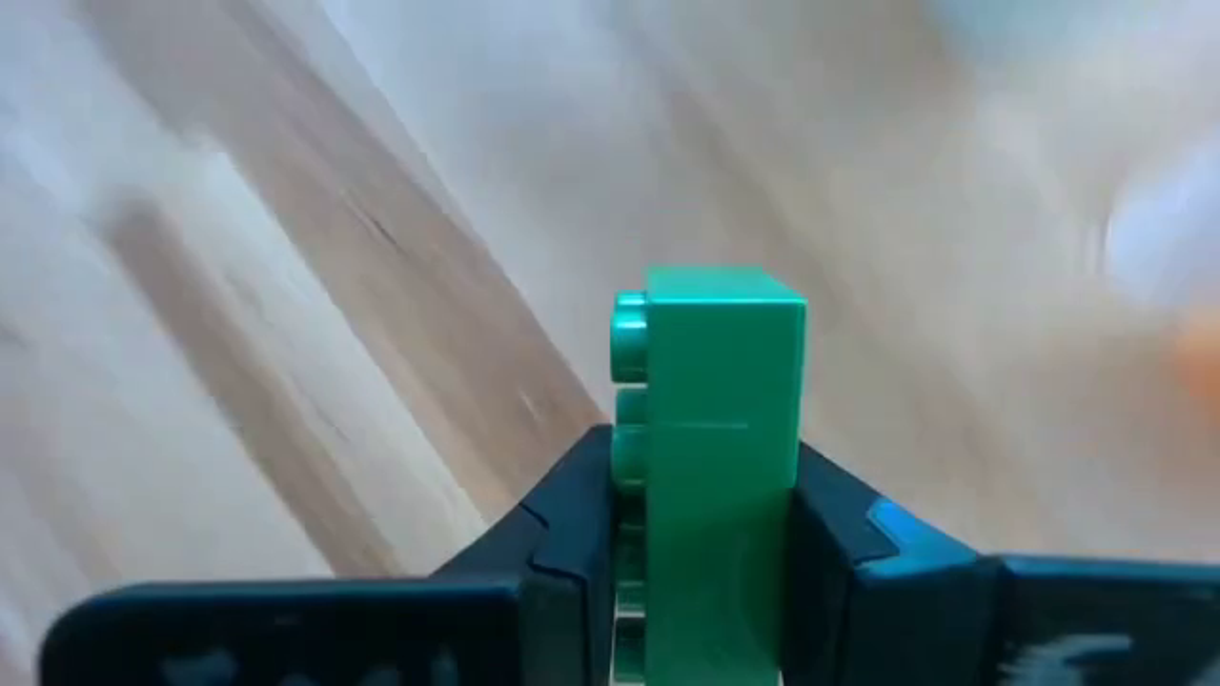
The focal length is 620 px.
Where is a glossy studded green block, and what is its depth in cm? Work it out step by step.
Position in the image: (710, 332)
Edge pixels: (614, 477), (793, 477)
Span in pixels = 793 - 614 = 179 px
Actual span ≈ 2.2 cm
Depth = focal length · actual span / span in pixels = 620 · 2.2 / 179 = 7.6 cm
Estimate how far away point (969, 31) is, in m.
0.16
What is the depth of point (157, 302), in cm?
15.9
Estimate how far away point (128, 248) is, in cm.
15.8
